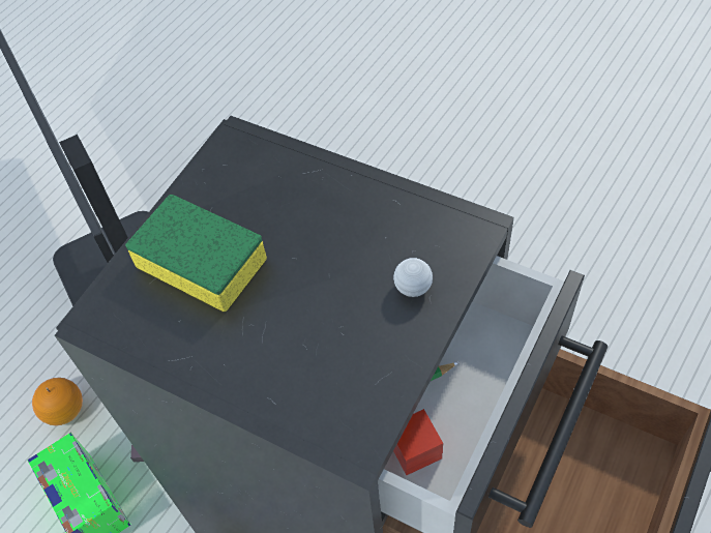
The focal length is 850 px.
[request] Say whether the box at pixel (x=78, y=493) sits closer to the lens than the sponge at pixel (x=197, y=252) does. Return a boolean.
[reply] false
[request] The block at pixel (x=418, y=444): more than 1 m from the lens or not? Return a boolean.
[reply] false
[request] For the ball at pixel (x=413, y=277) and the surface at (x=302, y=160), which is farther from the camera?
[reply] Checking the ball at pixel (x=413, y=277) against the surface at (x=302, y=160), the farther from the camera turns out to be the surface at (x=302, y=160).
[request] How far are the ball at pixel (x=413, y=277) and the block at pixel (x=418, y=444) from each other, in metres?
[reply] The actual distance between the ball at pixel (x=413, y=277) and the block at pixel (x=418, y=444) is close to 0.129 m.
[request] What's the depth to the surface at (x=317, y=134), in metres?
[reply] The surface at (x=317, y=134) has a depth from the camera of 1.438 m.
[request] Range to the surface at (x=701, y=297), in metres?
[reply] The camera sees the surface at (x=701, y=297) at a depth of 1.216 m.
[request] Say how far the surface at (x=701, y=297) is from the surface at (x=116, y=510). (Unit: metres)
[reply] Between the surface at (x=701, y=297) and the surface at (x=116, y=510), the distance is 0.843 m.
